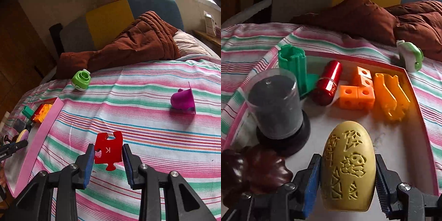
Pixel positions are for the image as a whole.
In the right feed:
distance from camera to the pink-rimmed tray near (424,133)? The pink-rimmed tray near (424,133) sits about 14.2 centimetres away.
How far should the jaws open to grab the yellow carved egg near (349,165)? Approximately 3.9 centimetres.
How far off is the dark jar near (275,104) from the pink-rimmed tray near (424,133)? Around 14.2 centimetres.
